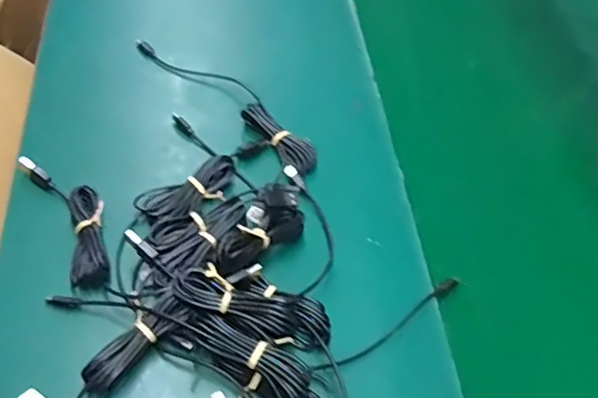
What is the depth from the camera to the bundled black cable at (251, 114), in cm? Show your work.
Opposite edges: (140, 40), (309, 174)
Real size across the view ≈ 21.3 cm
Apparent size = √((309 - 140)² + (174 - 40)²) = 216 px
Focal length ≈ 580 px
Distance = focal length × real size / apparent size = 580 × 21.3 / 216 = 57.2 cm
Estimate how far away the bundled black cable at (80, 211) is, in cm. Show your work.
Opposite edges: (27, 157), (86, 290)
Real size across the view ≈ 11.7 cm
Apparent size = √((86 - 27)² + (290 - 157)²) = 145 px
Distance = focal length × real size / apparent size = 580 × 11.7 / 145 = 46.8 cm
